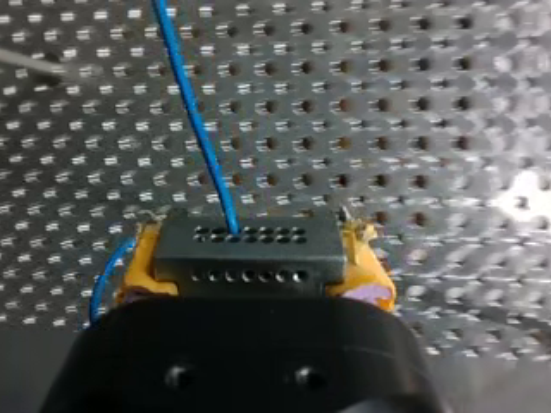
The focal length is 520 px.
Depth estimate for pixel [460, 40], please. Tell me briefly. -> Approximately 277 millimeters.
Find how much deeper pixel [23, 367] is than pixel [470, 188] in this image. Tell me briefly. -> 45 millimeters.
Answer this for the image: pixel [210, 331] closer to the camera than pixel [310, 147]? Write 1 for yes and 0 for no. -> 1
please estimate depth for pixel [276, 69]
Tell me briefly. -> About 289 millimeters from the camera.
